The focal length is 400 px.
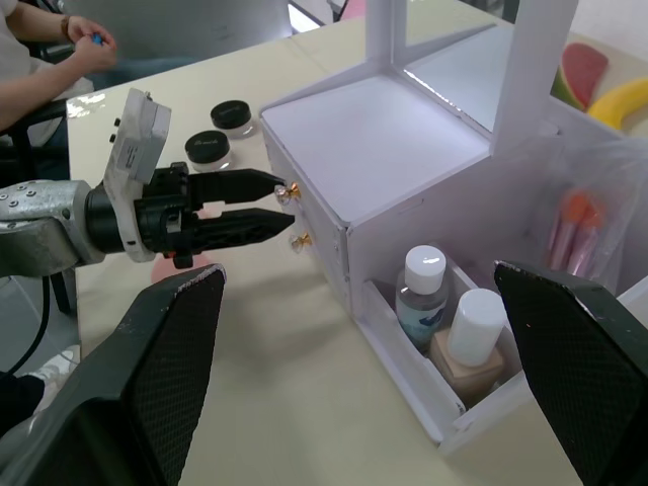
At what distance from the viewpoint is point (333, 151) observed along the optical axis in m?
0.29

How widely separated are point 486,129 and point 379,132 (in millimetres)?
76

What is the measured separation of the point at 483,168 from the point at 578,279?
0.662ft

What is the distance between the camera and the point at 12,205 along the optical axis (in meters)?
0.25

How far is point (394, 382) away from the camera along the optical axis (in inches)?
11.77

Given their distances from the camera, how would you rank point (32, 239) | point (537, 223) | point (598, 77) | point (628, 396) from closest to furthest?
point (628, 396) < point (32, 239) < point (537, 223) < point (598, 77)

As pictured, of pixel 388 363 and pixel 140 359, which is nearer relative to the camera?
pixel 140 359

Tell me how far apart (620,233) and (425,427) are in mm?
182

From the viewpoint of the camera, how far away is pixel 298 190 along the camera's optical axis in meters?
0.31

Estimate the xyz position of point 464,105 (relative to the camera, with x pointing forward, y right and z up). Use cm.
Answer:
(30.3, 10.5, 10.2)

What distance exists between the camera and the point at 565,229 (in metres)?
0.28

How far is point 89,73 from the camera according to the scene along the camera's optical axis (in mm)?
950

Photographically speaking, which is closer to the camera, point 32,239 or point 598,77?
point 32,239

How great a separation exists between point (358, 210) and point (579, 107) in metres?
0.39

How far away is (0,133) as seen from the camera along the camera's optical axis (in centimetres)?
84.3

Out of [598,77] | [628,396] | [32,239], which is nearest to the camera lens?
[628,396]

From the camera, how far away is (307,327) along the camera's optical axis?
336 millimetres

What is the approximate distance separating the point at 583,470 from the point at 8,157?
119.0 cm

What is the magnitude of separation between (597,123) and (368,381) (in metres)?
0.24

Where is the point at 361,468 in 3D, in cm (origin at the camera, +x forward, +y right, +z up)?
(26.3, 2.4, -15.2)

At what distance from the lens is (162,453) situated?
0.07 m

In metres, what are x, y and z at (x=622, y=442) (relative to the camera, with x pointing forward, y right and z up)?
(0.062, 0.046, -0.032)

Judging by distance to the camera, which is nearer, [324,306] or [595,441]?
[595,441]
